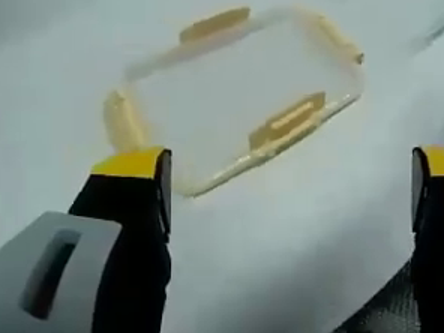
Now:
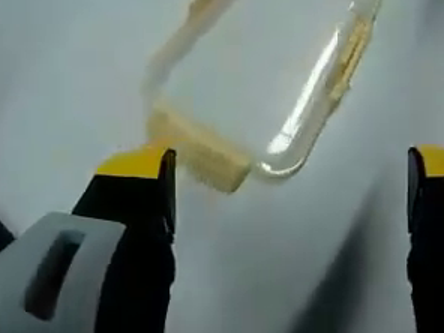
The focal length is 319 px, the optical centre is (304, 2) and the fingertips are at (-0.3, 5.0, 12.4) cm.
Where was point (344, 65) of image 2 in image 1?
[276, 133]
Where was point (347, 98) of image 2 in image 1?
[273, 162]
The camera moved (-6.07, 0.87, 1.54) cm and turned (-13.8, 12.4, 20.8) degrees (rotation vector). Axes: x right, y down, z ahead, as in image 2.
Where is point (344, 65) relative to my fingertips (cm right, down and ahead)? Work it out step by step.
In image 1: (276, 133)
Lens distortion: small
Corrected for the turn = (276, 133) rotated by (13.8, -12.4, -20.8) degrees = (244, 67)
Parallax in x = 244 - 344 = -100 px
Pixels from centre = 244 - 304 = -60 px
Depth = (focal length · move right - pixels from centre · move ahead) / parallax = (319 · (-6.07) - (-60) · 1.54) / (-100) = (-1936.33 - (-92.4)) / (-100) = -1843.93 / (-100) = 18.4 cm
Right of the camera = (x - centre x) · depth / focal length = (344 - 304) · 18.4 / 319 = 2.3 cm
Down from the camera = (y - centre y) · depth / focal length = (65 - 2) · 18.4 / 319 = 3.6 cm
Offset = (right, down, depth) - fingertips = (2.3, 3.6, 18.4) - (-0.3, 5.0, 12.4) = (2.6, -1.4, 6.0) cm
Between the fingers? no
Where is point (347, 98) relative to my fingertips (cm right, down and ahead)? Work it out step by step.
In image 1: (273, 162)
Lens distortion: large, but it mostly cancels out here
Corrected for the turn = (273, 162) rotated by (13.8, -12.4, -20.8) degrees = (251, 91)
Parallax in x = 251 - 347 = -96 px
Pixels from centre = 251 - 304 = -53 px
Depth = (focal length · move right - pixels from centre · move ahead) / parallax = (319 · (-6.07) - (-53) · 1.54) / (-96) = (-1936.33 - (-81.62)) / (-96) = -1854.71 / (-96) = 19.3 cm
Right of the camera ≈ 2.7 cm
Down from the camera ≈ 6.0 cm
Offset = (right, down, depth) - fingertips = (2.7, 6.0, 19.3) - (-0.3, 5.0, 12.4) = (3.0, 1.0, 6.9) cm
Between the fingers? no
